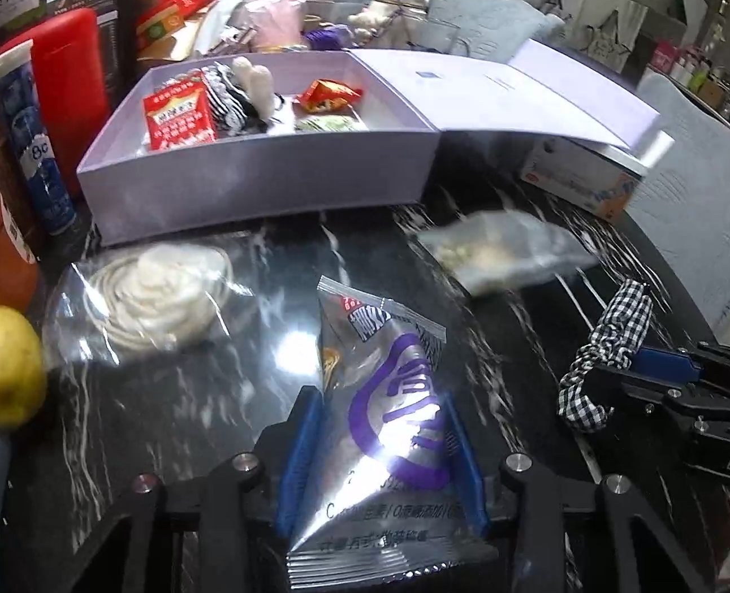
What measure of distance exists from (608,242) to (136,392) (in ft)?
1.221

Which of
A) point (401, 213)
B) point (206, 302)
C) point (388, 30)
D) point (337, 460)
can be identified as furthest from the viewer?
point (388, 30)

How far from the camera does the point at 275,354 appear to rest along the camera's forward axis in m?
0.156

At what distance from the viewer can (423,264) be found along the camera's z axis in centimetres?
20.6

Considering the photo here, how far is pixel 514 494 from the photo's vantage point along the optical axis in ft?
0.217

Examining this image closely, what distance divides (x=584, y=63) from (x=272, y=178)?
2552 mm

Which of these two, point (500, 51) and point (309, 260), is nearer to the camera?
point (309, 260)

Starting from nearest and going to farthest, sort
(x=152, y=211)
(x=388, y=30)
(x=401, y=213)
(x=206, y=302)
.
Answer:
1. (x=206, y=302)
2. (x=152, y=211)
3. (x=401, y=213)
4. (x=388, y=30)

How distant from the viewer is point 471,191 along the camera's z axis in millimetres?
267

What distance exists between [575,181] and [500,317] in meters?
0.193

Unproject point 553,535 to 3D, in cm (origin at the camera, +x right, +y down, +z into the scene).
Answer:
(3.6, 4.6, 4.8)

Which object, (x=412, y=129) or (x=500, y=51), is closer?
(x=412, y=129)

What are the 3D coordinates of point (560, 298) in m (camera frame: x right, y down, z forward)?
(0.131, 0.000, 0.207)

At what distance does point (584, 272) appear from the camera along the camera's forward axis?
9.05 inches

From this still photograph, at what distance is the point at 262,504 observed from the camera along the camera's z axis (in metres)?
0.064

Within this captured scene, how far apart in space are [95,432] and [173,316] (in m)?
0.069

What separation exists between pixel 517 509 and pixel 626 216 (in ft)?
1.310

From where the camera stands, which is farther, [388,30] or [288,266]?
[388,30]

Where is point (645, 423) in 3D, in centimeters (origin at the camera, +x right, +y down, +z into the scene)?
(17.5, 7.9, 15.4)

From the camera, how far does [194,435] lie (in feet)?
0.414

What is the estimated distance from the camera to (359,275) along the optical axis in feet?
0.632

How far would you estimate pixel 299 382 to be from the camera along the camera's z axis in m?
0.149

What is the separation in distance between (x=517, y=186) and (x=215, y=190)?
25.5 cm
